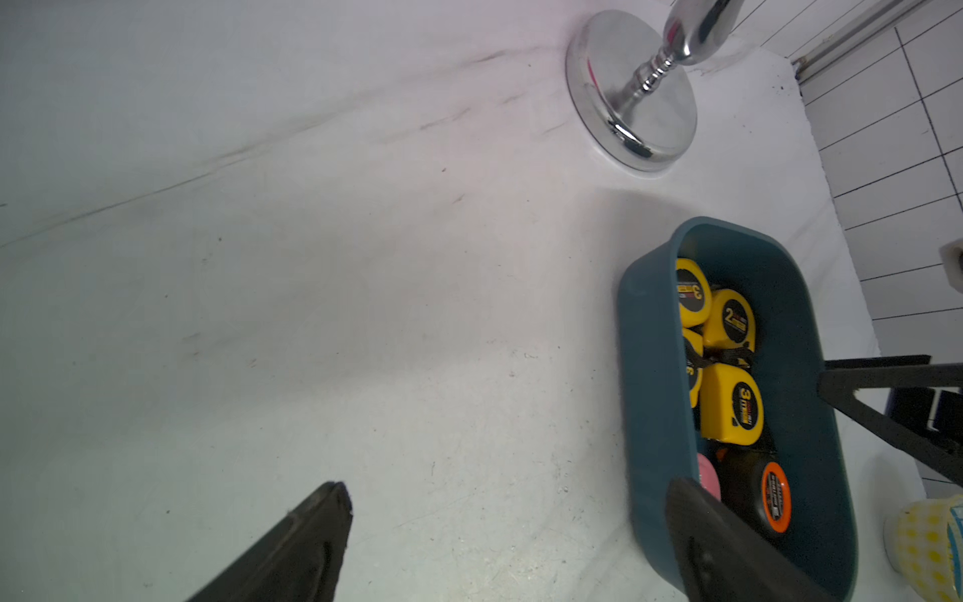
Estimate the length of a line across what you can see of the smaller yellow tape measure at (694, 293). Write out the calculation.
True size ~ 4.8 cm
Opposite edges: (691, 260), (698, 324)
Size in the image = sqrt((698 - 691)**2 + (324 - 260)**2) = 64 px
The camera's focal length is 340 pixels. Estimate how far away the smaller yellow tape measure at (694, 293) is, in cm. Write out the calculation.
Distance = focal length * true size / size in the image = 340 * 4.8 / 64 = 25.5 cm
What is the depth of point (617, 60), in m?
0.30
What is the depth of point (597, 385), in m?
0.25
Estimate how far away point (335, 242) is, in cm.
19.1
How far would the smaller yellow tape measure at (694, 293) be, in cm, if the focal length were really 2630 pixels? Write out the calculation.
Distance = focal length * true size / size in the image = 2630 * 4.8 / 64 = 197.2 cm
